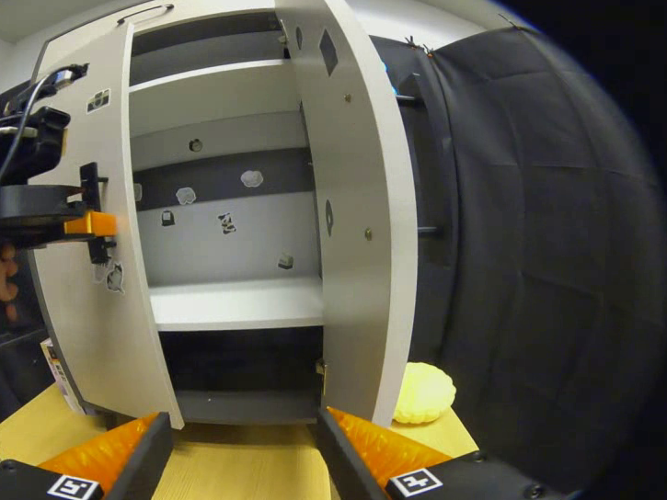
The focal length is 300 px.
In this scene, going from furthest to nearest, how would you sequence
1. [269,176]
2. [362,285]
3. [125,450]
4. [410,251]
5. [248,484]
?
[269,176] > [248,484] > [362,285] > [410,251] > [125,450]

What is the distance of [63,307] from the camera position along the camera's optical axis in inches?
11.77

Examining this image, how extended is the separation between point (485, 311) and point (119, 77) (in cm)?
106.6

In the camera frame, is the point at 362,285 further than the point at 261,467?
No

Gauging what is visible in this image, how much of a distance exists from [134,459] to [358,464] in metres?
0.087

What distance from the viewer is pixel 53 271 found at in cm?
28.9

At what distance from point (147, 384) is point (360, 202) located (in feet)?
1.259

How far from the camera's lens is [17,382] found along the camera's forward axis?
0.458 metres

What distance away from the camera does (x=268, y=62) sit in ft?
1.266

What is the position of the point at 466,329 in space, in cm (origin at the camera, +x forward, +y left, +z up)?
(90.0, -47.3, -27.5)

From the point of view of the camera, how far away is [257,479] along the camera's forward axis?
36.1 cm

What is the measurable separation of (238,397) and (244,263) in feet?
1.125

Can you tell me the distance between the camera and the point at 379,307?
16.5 cm

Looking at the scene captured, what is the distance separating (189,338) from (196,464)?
1.251ft

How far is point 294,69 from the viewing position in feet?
1.352

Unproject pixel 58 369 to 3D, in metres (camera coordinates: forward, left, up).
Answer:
(0.390, 0.601, -0.303)

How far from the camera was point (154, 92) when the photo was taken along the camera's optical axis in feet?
1.230

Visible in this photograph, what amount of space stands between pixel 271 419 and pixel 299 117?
71.8cm

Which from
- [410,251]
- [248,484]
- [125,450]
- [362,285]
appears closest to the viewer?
[125,450]

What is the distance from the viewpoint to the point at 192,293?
21.30 inches

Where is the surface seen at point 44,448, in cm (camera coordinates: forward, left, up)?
(24.4, 57.2, -48.3)

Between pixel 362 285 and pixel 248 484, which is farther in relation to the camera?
pixel 248 484

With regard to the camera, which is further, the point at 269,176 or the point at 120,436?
the point at 269,176
